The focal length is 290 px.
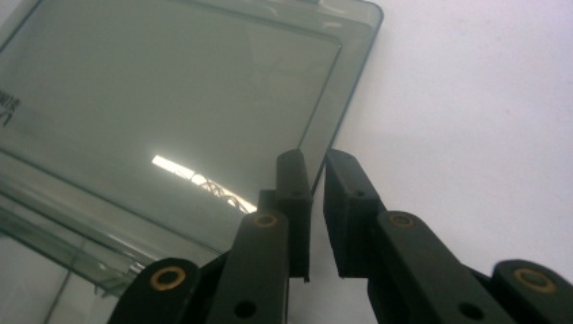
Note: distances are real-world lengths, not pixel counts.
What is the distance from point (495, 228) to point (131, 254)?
0.489 feet

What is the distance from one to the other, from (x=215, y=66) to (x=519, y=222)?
145mm

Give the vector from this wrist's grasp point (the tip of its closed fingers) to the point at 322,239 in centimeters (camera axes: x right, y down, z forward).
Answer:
(0.7, 2.7, 1.3)

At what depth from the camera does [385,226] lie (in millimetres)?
67

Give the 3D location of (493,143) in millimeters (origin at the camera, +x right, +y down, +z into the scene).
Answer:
(86, -7, 120)

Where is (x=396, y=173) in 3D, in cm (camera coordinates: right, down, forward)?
(4.7, 0.5, 12.5)

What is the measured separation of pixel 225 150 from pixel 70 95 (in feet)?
0.329

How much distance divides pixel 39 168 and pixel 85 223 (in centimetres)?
4.6

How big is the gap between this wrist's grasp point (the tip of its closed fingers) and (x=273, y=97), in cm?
4.1

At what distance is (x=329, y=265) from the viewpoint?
0.123 meters

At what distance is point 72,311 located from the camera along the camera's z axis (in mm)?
127

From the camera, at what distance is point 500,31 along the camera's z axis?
127 mm

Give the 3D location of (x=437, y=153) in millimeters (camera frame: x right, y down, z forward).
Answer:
(64, -4, 123)

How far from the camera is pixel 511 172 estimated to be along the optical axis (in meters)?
0.117

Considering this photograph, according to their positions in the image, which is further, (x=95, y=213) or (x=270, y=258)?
(x=95, y=213)

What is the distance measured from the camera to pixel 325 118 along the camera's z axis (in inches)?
5.18

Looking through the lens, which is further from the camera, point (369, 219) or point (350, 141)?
point (350, 141)

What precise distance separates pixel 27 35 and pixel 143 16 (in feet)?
0.248

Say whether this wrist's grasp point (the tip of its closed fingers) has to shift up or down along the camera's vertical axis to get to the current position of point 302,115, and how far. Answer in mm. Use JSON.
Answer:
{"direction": "up", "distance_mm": 26}

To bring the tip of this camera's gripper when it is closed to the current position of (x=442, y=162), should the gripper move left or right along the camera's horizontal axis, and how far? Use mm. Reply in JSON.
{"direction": "right", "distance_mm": 57}

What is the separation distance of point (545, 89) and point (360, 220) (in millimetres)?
109

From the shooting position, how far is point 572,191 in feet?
0.370

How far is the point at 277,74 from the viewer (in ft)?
0.459

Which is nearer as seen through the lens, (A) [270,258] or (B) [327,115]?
(A) [270,258]

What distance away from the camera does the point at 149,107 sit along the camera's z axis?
0.142m
